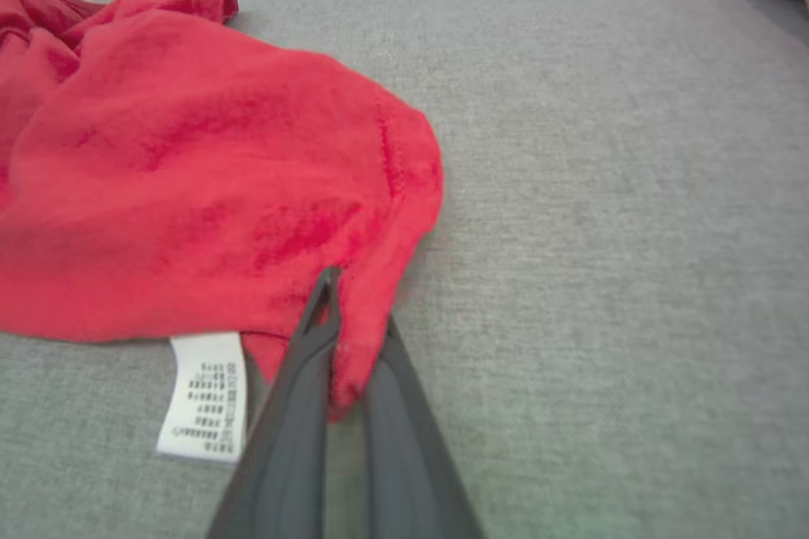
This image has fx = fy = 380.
### Need depth of the label from the camera. In inches, please. Reply in plain English.
About 3.6 inches from the camera.

### How far off is the red garment at (x=137, y=163) from the label at (x=202, y=433), in inches? Reply in plain English.
Just about 3.4 inches.

### How long is the label physically, in inches? Reply in plain English.
Approximately 1.2 inches.

